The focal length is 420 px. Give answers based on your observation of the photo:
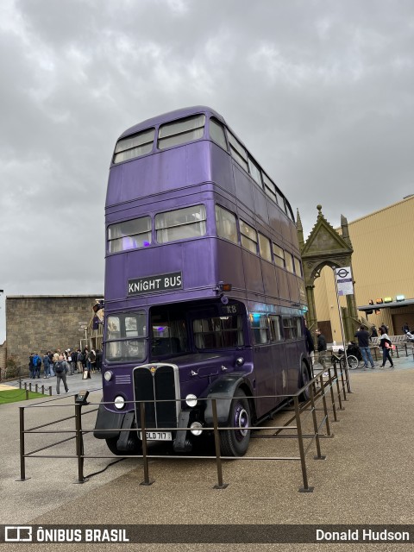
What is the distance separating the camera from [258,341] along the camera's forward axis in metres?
8.12

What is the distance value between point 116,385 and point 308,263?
21634 mm

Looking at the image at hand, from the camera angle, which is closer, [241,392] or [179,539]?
[179,539]

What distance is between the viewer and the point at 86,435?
9.59 m

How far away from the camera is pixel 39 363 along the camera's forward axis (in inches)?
1150

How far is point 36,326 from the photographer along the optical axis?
3653cm

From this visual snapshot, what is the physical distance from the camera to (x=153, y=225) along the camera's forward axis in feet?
24.1

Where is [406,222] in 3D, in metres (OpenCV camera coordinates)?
(18.43, -4.90, 39.12)

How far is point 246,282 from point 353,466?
3.52 m

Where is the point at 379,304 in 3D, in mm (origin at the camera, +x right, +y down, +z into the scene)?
(14753, 2391, 36156)

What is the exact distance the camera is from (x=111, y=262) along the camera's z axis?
298 inches

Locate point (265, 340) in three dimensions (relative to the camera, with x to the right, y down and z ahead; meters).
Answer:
(1.17, 1.29, 8.53)

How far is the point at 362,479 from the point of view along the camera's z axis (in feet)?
16.8

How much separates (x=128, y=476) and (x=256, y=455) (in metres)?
2.00

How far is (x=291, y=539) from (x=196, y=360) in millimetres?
3718

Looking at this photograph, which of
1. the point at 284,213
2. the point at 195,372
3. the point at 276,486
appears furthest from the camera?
the point at 284,213

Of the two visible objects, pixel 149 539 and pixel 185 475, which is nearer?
pixel 149 539

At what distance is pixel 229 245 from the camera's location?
7414mm

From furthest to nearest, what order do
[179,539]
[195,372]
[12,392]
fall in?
1. [12,392]
2. [195,372]
3. [179,539]

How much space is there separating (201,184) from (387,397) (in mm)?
7560

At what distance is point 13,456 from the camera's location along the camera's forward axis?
8031mm

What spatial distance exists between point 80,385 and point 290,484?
61.5ft

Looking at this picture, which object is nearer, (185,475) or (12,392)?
(185,475)
